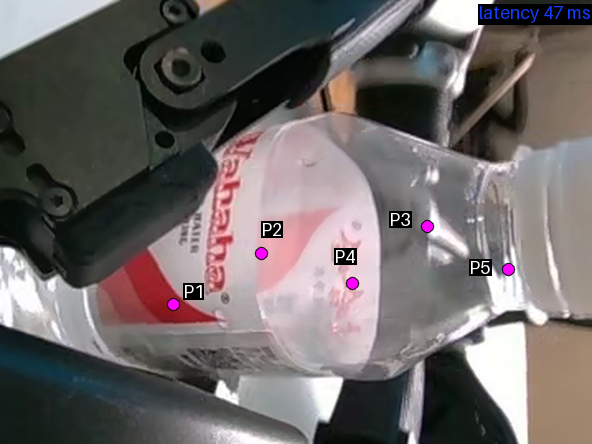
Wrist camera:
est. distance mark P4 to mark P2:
1.8 centimetres
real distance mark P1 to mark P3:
5.4 centimetres
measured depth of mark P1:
13.4 centimetres
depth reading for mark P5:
11.5 centimetres
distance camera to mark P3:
11.9 centimetres
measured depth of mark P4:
12.1 centimetres
